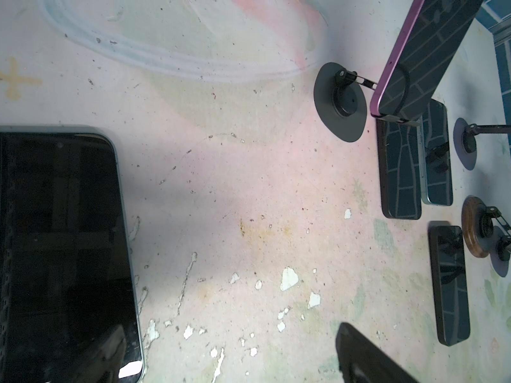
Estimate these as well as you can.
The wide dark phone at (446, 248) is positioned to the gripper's right.
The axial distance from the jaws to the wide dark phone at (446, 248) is 6.9 in.
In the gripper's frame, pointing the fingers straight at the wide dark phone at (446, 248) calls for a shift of 11.8 in to the right and 3.4 in down.
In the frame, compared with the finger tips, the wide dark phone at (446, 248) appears higher.
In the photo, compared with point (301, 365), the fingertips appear higher.
